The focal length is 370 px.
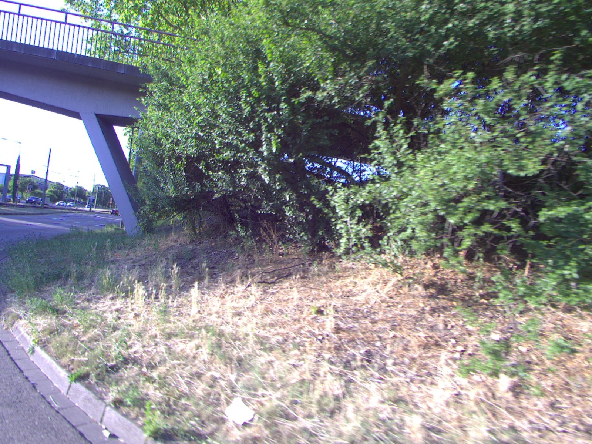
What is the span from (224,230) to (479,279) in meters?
5.94

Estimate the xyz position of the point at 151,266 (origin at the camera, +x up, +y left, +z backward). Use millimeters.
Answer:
(-867, 2902, -7175)

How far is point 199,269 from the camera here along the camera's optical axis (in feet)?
21.9

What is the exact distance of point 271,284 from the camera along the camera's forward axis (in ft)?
18.1

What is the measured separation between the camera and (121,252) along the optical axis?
909 centimetres

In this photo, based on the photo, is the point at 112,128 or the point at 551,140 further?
the point at 112,128

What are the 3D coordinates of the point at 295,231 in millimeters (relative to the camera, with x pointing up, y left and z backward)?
(-175, 14, -6868)

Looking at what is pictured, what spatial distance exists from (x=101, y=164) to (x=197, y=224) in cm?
582

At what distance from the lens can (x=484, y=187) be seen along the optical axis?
10.2 ft

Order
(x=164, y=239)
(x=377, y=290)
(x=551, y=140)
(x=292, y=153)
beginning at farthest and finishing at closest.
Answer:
1. (x=164, y=239)
2. (x=292, y=153)
3. (x=377, y=290)
4. (x=551, y=140)

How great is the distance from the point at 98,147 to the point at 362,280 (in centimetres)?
1099

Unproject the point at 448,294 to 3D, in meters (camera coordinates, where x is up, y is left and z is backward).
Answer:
(-0.91, -1.98, -4.84)

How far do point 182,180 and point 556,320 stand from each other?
665 centimetres

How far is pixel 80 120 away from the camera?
40.3 ft

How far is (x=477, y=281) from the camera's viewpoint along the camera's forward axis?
16.4ft

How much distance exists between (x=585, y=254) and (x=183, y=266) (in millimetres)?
6004

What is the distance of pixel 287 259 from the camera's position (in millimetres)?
6681

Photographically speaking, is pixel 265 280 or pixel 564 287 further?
pixel 265 280

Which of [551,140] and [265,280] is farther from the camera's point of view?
[265,280]

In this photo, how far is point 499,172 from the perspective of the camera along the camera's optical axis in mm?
3209

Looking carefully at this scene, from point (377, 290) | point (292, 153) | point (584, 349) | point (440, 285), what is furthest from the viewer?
point (292, 153)

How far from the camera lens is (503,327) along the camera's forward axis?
4.12 m

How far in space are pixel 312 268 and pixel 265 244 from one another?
1.84 meters
